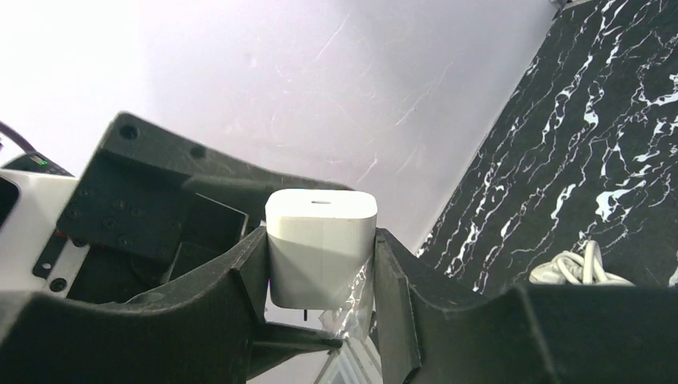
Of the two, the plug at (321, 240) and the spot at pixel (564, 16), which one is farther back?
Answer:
spot at pixel (564, 16)
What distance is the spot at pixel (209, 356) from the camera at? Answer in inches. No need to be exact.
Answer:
3
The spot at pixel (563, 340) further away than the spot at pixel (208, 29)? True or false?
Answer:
False
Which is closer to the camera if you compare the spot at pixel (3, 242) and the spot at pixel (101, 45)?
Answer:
spot at pixel (3, 242)
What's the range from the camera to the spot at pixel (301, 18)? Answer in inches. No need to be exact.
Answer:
22
